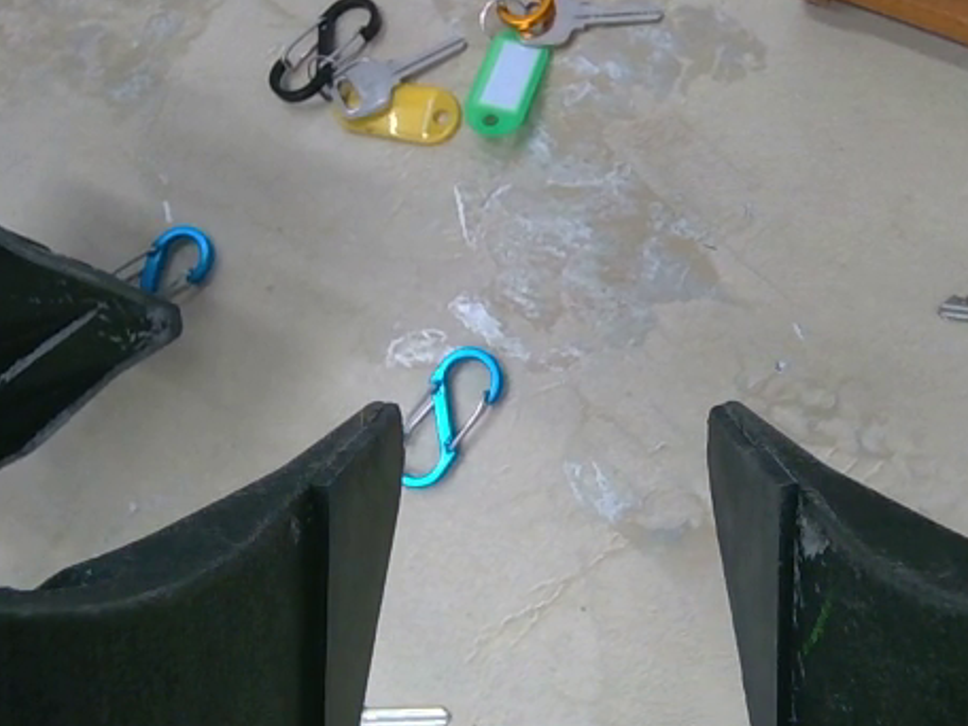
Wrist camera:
Trimming the image upward from its lower edge, which of the blue clip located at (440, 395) or the green-tagged key located at (510, 75) is the first to be trimmed off?
(A) the blue clip (B) the green-tagged key
(A)
Would the blue clip have a smaller row number than the yellow-tagged key located at (425, 113) in an image array where row 0 is the top?
(A) no (B) yes
(A)
